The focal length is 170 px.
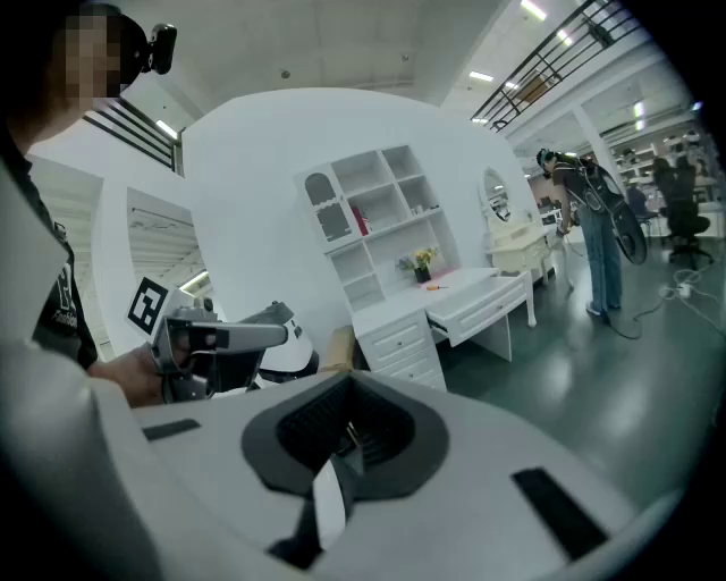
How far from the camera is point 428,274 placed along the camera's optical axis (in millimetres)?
1339

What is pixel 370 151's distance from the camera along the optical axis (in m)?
1.131

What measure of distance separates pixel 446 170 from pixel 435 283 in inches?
48.82

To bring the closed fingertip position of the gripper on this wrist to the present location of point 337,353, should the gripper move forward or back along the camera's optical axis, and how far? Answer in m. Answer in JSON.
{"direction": "forward", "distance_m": 0.885}

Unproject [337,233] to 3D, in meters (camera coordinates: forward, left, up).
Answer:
(1.173, 0.132, 0.410)

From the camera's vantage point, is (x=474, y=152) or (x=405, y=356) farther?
(x=474, y=152)

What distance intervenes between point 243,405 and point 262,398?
0.011m

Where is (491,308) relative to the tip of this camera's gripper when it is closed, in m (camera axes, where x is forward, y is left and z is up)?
(0.602, -0.669, -0.030)

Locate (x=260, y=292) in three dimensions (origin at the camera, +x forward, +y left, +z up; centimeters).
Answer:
(142.2, 85.8, -1.0)

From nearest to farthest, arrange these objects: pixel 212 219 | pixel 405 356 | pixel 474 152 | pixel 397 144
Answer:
pixel 405 356, pixel 397 144, pixel 212 219, pixel 474 152

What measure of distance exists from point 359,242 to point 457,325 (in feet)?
2.763

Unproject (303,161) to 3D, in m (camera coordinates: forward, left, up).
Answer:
(1.326, 0.485, 1.194)

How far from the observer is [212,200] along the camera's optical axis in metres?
1.287

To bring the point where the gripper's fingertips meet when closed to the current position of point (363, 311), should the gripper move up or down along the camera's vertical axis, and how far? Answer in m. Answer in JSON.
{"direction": "down", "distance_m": 0.104}

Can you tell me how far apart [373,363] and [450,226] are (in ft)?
3.925

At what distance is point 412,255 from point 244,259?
152.4cm

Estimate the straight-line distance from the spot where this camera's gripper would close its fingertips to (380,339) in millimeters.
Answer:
831

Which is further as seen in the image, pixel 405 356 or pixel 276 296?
pixel 276 296

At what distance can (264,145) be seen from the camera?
126.9 centimetres

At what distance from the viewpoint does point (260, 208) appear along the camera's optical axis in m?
1.346

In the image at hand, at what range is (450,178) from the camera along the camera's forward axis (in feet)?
4.752

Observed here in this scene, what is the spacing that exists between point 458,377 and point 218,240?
2458 millimetres

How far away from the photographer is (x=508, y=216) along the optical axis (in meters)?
1.551

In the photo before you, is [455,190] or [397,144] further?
[455,190]

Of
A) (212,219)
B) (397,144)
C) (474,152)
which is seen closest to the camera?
(397,144)

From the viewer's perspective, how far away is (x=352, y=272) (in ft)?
4.797

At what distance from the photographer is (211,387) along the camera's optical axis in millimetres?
156
